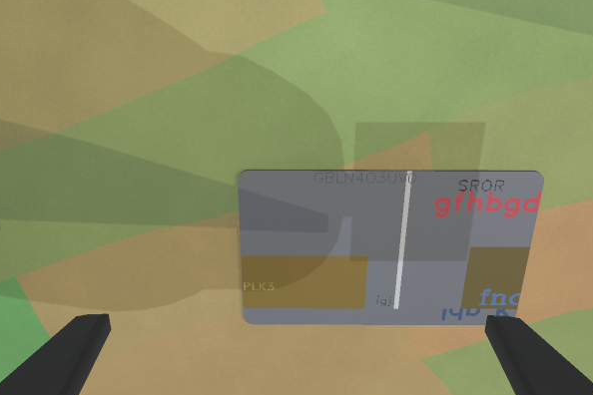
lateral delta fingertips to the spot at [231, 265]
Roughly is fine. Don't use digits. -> Left two centimetres
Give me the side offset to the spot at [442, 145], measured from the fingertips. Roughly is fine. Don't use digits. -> Right four centimetres
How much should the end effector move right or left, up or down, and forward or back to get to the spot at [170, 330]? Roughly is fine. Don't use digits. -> Left four centimetres, then down three centimetres, then forward three centimetres
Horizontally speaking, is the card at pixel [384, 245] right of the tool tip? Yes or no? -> Yes
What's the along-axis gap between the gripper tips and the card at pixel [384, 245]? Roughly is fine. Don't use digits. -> Three centimetres
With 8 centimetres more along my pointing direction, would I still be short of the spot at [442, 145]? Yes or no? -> No
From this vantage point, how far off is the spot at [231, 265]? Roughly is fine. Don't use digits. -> Fifteen centimetres
